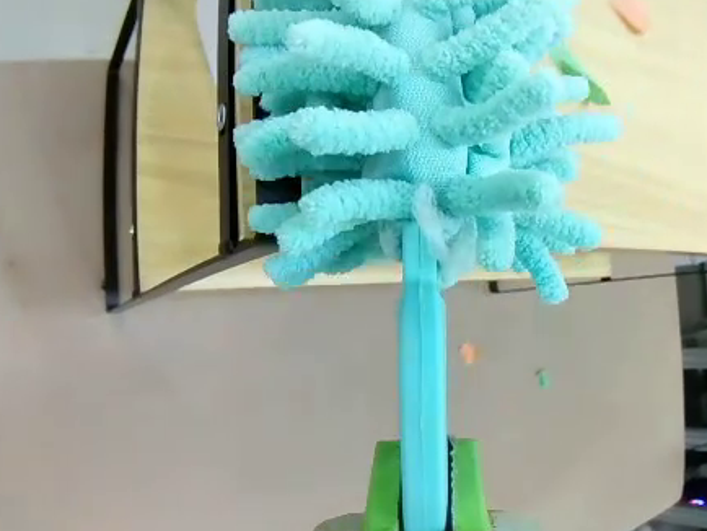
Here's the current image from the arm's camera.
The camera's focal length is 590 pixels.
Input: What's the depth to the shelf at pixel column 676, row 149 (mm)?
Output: Approx. 268 mm
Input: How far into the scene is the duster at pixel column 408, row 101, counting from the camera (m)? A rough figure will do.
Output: Approx. 0.10 m
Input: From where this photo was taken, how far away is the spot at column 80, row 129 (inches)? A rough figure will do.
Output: Approx. 18 in
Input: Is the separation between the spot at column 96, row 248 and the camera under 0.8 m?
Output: Yes
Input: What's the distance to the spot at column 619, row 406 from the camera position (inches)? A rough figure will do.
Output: Approx. 29 in
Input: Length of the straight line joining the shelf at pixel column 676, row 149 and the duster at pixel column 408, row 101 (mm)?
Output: Approx. 231 mm
